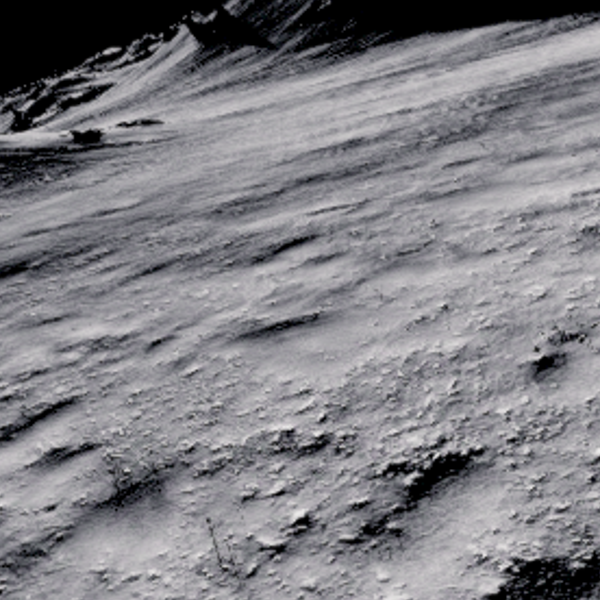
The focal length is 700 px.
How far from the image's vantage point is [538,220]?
26.0 feet

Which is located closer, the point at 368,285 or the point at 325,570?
the point at 325,570

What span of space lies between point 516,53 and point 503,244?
23509 mm

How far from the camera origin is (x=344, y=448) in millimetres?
4696

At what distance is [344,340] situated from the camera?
6253 mm

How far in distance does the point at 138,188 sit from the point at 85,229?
3370 mm

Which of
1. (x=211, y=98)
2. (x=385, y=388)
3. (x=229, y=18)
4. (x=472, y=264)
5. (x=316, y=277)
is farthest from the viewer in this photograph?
(x=229, y=18)

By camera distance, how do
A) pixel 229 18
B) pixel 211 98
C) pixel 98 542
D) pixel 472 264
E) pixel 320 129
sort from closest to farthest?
pixel 98 542, pixel 472 264, pixel 320 129, pixel 211 98, pixel 229 18

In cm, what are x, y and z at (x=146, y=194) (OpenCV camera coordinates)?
(-363, -241, 1642)

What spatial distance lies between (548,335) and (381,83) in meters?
26.4

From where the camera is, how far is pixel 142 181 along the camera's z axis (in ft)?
60.0

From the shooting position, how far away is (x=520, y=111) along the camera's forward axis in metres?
14.5

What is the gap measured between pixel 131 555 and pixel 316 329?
3.02 m

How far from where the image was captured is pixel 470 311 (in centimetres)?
613

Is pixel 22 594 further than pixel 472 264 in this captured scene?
No

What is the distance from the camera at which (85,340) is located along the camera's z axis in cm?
824

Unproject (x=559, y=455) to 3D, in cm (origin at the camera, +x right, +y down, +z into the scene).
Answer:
(149, 91, 404)

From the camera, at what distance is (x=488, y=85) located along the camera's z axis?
65.6ft

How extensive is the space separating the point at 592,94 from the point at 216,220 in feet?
26.0

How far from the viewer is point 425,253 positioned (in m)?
7.92

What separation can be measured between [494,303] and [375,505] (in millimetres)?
2708

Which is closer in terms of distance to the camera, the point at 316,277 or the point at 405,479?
the point at 405,479

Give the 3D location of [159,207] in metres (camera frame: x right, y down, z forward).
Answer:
(-2.98, -1.88, 14.70)
